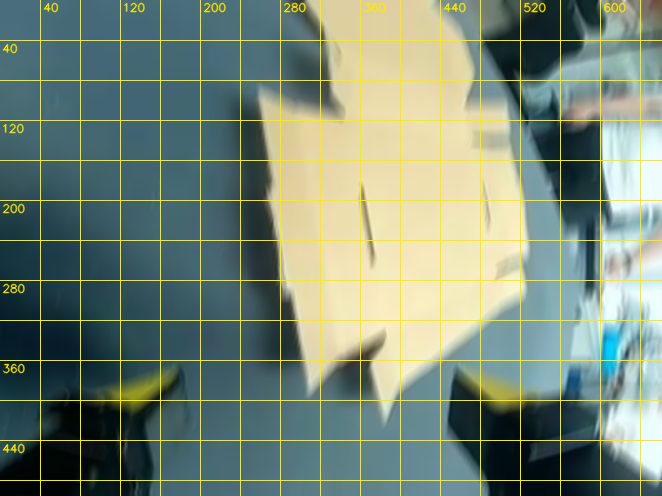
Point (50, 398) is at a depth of 99mm.
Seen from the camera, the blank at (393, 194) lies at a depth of 248mm.
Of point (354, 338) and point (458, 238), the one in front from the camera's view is point (354, 338).
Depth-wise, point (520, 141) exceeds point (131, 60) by 372mm.
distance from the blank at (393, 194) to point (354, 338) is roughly 101mm
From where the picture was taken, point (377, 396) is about 203mm away.
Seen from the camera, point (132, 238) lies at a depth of 130mm.
